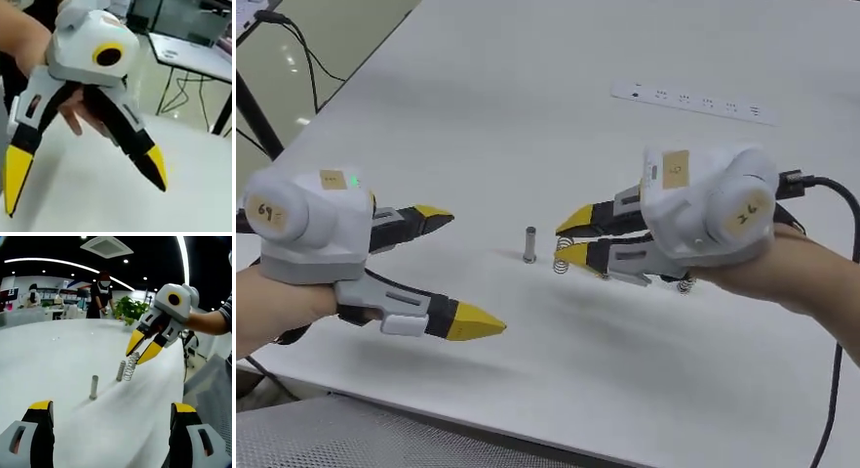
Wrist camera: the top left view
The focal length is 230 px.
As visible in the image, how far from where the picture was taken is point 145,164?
23.2cm

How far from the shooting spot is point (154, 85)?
307.1 centimetres

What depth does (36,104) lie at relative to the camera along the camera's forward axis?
190 millimetres

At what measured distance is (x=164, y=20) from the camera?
4.936 meters

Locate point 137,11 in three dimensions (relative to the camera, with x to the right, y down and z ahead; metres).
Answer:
(0.450, -2.496, 5.025)

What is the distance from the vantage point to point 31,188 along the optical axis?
27.1 cm

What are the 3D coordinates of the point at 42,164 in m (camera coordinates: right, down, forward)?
(-0.106, 0.066, 0.314)

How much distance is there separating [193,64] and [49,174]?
15.13 inches

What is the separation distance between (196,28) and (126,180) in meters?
5.247

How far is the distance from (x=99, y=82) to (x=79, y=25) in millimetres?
64

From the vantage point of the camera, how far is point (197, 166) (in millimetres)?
396

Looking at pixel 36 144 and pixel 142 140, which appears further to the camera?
pixel 142 140

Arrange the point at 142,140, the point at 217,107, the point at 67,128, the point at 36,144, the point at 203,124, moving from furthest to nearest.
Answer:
the point at 217,107 > the point at 203,124 > the point at 67,128 > the point at 142,140 > the point at 36,144

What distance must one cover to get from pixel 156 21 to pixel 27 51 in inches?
209.29

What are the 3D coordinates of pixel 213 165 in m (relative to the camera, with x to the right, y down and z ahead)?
(0.188, 0.090, 0.411)

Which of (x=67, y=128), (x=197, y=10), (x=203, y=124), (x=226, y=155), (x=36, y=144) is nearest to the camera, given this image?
(x=36, y=144)

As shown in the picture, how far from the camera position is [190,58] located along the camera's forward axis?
542 mm

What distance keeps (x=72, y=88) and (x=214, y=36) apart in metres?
5.316

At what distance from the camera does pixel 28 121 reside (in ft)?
0.576

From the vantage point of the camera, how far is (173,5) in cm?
477.6

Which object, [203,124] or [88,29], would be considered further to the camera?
[203,124]

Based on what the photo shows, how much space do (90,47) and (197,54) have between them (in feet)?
1.663

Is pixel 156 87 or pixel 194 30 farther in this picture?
pixel 194 30
